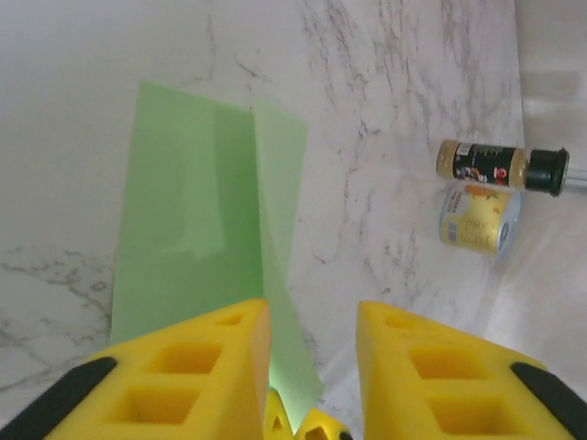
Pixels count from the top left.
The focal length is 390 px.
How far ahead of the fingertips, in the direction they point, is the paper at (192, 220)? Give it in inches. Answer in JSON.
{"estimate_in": 2.8}

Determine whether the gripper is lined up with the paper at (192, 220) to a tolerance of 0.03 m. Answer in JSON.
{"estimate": false}

